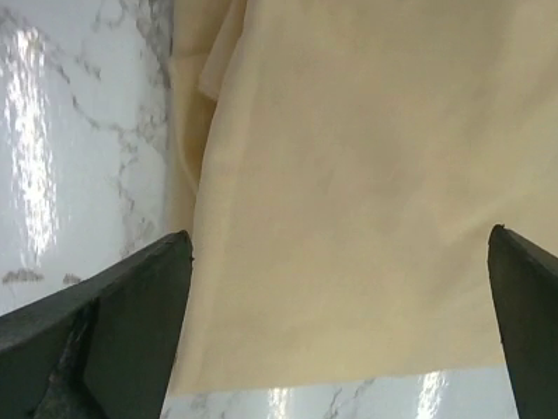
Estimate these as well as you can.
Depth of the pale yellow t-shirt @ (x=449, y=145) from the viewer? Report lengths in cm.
24.3cm
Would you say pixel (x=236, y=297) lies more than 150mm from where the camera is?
yes
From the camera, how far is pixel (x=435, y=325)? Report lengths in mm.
297mm
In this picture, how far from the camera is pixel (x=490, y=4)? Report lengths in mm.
201mm
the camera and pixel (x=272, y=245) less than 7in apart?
no
